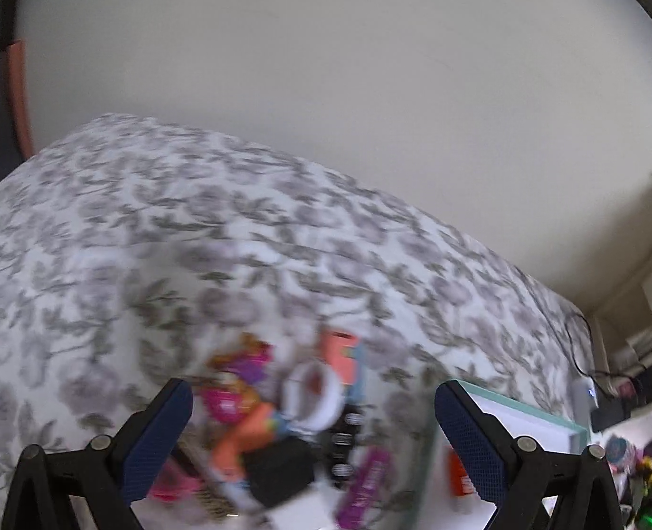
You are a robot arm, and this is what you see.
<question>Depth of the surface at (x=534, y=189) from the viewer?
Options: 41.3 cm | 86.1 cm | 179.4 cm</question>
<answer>41.3 cm</answer>
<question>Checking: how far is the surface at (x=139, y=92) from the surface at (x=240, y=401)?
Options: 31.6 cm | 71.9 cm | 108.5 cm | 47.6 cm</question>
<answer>71.9 cm</answer>
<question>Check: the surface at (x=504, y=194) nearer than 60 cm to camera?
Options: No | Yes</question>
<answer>Yes</answer>
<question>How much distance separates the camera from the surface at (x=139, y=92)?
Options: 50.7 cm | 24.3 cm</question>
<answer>50.7 cm</answer>
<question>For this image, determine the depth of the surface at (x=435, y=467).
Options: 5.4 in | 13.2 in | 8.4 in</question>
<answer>8.4 in</answer>
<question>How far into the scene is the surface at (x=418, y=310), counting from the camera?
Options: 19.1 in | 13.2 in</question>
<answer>13.2 in</answer>
